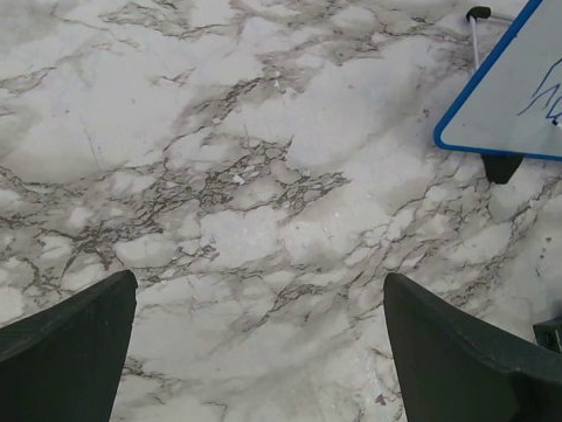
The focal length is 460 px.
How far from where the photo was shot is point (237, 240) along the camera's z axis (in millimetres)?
330

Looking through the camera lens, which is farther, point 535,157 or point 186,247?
point 535,157

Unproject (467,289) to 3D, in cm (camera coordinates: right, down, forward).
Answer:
(15.8, 6.6, 38.5)

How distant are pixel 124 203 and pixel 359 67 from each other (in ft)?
0.74

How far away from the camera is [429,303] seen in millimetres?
112

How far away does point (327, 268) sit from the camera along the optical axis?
0.35 metres

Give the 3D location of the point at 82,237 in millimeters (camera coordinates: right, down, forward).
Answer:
(-130, 18, 297)

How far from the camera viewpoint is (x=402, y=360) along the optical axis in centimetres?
12.8

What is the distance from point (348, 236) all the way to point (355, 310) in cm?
5.7

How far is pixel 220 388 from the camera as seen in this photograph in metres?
0.30

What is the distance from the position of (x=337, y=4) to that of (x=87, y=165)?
0.25 meters

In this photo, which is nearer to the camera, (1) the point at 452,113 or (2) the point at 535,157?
(1) the point at 452,113

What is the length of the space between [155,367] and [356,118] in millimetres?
247

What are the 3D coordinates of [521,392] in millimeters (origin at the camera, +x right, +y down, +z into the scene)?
(35, 26, 65)

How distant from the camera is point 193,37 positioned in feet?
1.16

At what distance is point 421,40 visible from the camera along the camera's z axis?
42.4cm

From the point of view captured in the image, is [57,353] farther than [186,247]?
No

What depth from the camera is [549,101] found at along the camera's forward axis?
0.35 metres

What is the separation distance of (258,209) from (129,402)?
15.6 centimetres

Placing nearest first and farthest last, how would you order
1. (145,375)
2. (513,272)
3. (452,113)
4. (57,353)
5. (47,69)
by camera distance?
(57,353) < (145,375) < (47,69) < (452,113) < (513,272)

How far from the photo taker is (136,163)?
1.044 feet

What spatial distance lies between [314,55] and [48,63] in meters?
0.20

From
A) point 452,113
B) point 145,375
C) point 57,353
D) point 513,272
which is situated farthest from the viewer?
point 513,272
